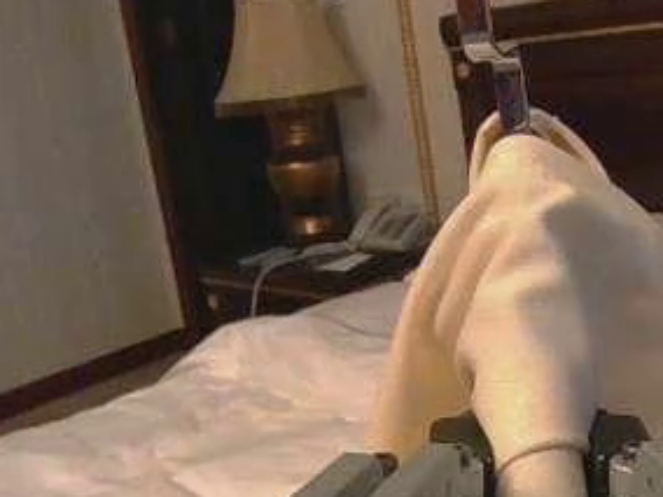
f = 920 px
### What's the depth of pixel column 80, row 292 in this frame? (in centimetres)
It's 380.9 centimetres away.

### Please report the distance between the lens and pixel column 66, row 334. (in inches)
It's 149.1 inches away.

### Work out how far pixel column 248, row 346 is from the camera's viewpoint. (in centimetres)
Pixel column 248, row 346 sits about 178.9 centimetres away.

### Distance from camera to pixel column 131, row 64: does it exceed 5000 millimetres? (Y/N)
N

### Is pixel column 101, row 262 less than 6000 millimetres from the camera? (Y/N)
Y

